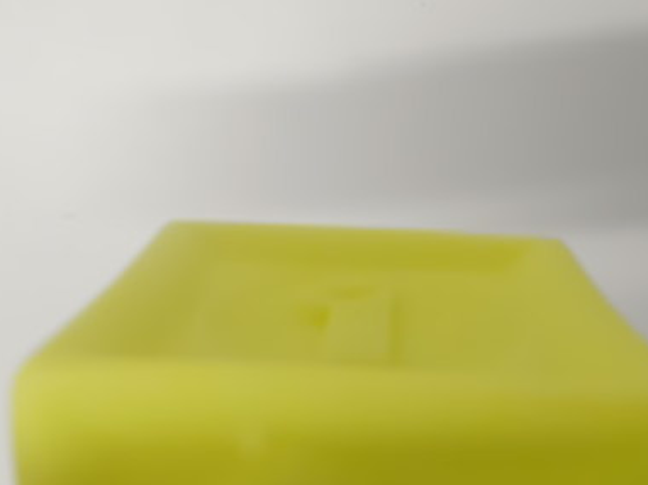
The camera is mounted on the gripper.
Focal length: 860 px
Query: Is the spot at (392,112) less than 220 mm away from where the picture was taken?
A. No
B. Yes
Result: A
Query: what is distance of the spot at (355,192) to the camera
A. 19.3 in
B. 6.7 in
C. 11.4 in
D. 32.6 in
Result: C
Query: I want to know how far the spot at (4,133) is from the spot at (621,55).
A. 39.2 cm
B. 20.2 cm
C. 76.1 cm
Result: B
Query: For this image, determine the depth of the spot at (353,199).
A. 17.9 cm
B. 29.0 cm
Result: B
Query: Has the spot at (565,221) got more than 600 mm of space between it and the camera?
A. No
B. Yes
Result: A
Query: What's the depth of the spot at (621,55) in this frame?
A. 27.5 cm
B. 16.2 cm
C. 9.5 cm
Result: A
